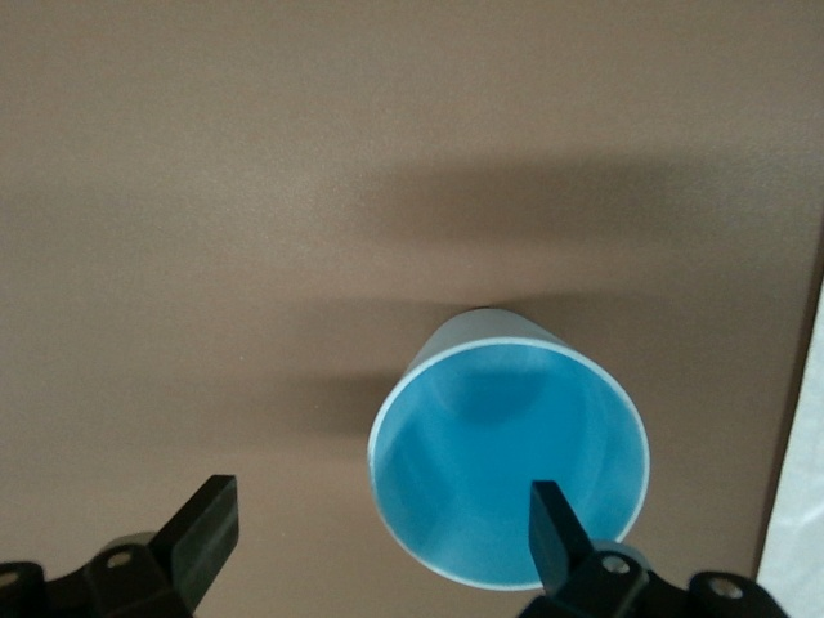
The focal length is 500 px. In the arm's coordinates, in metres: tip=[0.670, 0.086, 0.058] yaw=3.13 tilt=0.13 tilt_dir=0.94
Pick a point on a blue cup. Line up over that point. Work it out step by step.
Blue cup: at (496, 408)
Going straight down, the gripper lands at: (403, 426)
Gap right in the image ≈ 0.041 m
Gap up in the image ≈ 0.009 m
Image right, in the arm's axes = (cos(yaw), sin(yaw)) = (cos(3.13), sin(3.13)) = (-1.000, 0.012)
Image up, in the arm's axes = (-sin(yaw), cos(yaw)) = (-0.012, -1.000)
Move = gap right × image right + gap up × image up = 0.041 × (-1.000, 0.012) + 0.009 × (-0.012, -1.000) = (-0.041, -0.009) m
New position = tip + move = (0.670, 0.086) + (-0.041, -0.009) = (0.629, 0.077) m
Distance to move = √((-0.041)² + (-0.009)²) = 0.042 m
Lined up before the move (within 0.02 m)? 0.042 ≥ 0.02, so no
